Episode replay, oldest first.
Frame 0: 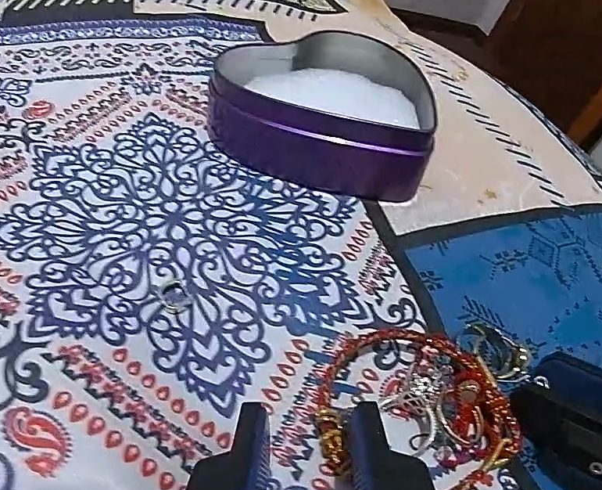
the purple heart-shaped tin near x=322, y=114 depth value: 175 mm
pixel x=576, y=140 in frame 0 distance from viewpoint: 1120 mm
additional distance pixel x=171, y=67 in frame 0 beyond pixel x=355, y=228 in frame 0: 57 mm
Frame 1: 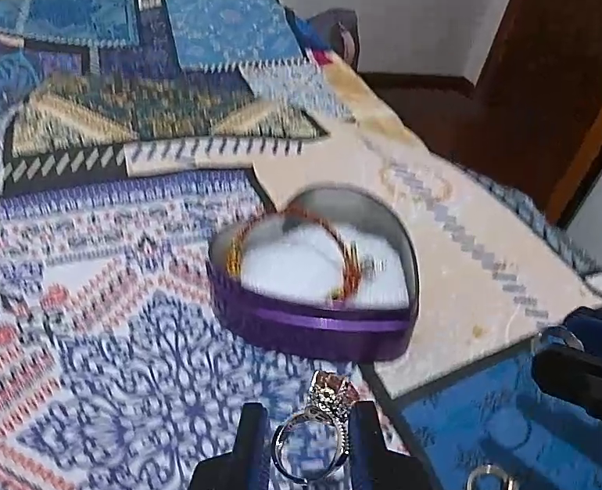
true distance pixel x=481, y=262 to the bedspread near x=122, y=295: 201 mm
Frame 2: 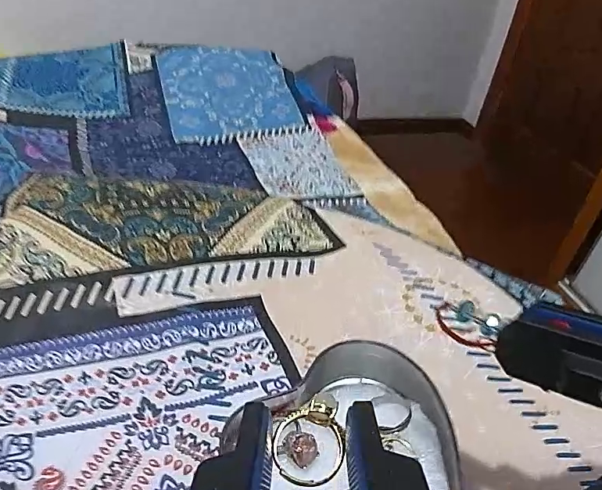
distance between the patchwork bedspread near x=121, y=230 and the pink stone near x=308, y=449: 185 mm
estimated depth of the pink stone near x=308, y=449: 190 mm
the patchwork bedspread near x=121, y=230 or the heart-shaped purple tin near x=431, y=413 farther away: the patchwork bedspread
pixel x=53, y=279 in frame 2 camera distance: 257 mm
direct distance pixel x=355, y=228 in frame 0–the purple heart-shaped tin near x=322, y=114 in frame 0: 45 mm
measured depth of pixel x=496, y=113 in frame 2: 2023 mm
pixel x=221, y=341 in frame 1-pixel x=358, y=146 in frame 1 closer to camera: pixel x=221, y=341 in frame 1
